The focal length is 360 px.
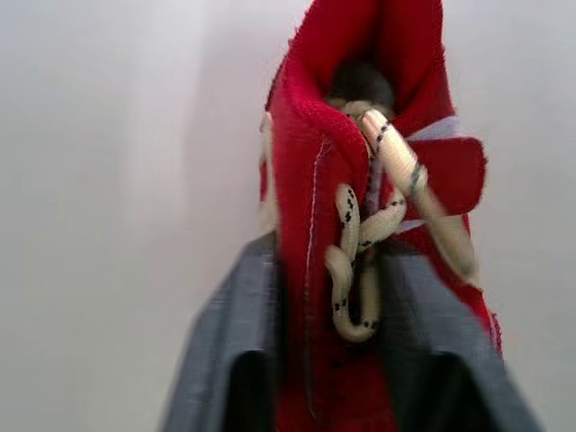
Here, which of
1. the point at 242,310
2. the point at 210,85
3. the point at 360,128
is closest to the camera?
the point at 242,310

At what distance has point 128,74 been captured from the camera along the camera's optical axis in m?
0.121

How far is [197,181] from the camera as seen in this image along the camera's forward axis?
0.372 ft

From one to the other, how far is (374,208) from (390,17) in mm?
52

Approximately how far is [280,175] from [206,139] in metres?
0.046

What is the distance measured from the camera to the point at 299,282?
0.246 feet

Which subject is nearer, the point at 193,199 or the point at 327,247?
the point at 327,247

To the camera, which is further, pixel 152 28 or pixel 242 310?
pixel 152 28

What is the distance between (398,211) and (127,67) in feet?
0.340

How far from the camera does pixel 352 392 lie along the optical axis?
3.03 inches

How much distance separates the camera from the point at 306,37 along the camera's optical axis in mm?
89

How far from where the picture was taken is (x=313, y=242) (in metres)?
0.075

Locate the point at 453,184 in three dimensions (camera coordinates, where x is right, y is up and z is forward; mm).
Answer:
(41, 8, 87)

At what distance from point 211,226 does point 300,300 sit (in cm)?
4.7

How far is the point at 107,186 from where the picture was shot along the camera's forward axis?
0.111 m

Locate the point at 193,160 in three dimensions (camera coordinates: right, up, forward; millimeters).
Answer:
(-31, 18, 115)

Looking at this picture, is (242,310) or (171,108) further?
(171,108)

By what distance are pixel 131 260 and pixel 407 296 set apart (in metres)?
0.080

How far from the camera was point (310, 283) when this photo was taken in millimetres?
74

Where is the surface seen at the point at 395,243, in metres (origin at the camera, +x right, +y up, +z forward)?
(0.024, -0.006, 0.081)

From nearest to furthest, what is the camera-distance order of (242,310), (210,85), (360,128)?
(242,310), (360,128), (210,85)

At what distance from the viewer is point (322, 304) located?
75 millimetres

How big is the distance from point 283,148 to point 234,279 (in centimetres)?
3.2
